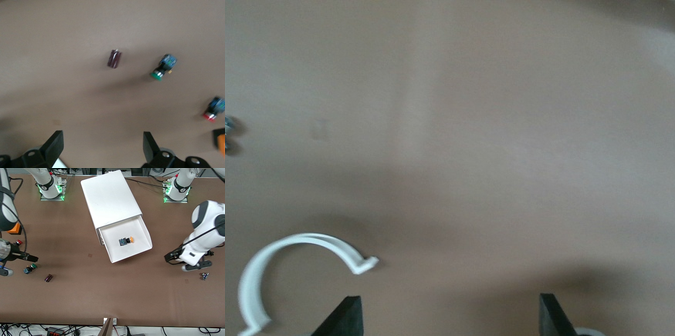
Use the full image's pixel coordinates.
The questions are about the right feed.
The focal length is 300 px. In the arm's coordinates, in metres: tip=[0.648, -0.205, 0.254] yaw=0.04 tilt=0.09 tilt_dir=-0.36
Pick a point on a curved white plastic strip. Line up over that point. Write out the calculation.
Curved white plastic strip: at (266, 257)
Spot straight below the gripper: (449, 209)
Offset right in the image ≈ -0.248 m
Offset up in the image ≈ -0.055 m
Image right, in the arm's axes = (cos(yaw), sin(yaw)) = (cos(0.04), sin(0.04)) = (0.999, 0.040)
Image up, in the arm's axes = (-sin(yaw), cos(yaw)) = (-0.040, 0.999)
Move = offset right · image right + offset up · image up = -0.248 · (0.999, 0.040) + (-0.055) · (-0.040, 0.999) = (-0.246, -0.065) m
New position = tip + move = (0.648, -0.205) + (-0.246, -0.065) = (0.402, -0.270) m
Distance to move = √((-0.246)² + (-0.065)²) = 0.254 m
Lined up before the move (within 0.02 m)? 0.254 ≥ 0.02, so no
